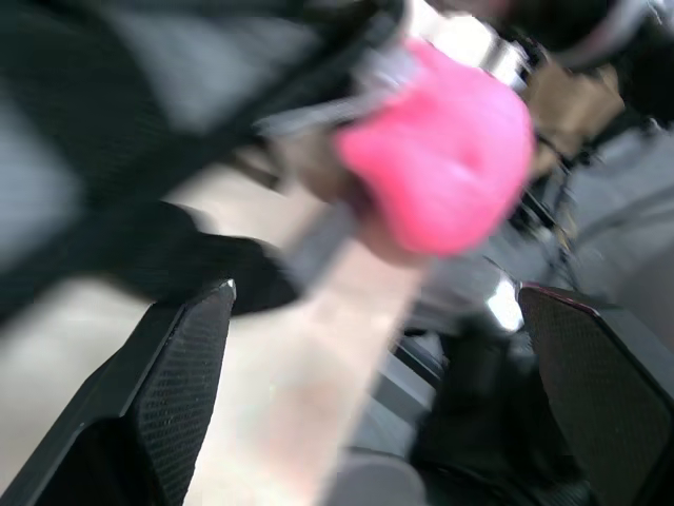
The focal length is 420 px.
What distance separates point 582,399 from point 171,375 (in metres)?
0.073

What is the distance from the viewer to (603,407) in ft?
0.231

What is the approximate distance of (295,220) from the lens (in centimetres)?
17.2

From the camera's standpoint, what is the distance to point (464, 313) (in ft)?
1.322

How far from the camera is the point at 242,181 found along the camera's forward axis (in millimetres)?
165

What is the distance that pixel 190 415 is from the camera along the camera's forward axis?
0.073m

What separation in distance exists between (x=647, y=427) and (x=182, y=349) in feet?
0.242

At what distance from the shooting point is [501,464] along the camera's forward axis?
29.0 cm

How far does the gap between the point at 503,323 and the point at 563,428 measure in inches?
12.59

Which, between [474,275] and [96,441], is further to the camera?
[474,275]

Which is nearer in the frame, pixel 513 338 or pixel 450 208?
pixel 450 208

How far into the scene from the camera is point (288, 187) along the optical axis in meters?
0.177

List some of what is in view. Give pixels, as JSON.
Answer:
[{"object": "charm", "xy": [437, 148]}]

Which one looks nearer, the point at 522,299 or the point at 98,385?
the point at 98,385

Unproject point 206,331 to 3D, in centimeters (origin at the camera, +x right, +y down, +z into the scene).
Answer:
(-2.6, 1.6, 8.3)

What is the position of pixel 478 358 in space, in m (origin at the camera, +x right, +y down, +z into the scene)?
(0.127, 0.095, 0.369)

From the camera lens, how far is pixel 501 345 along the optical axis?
0.368 m
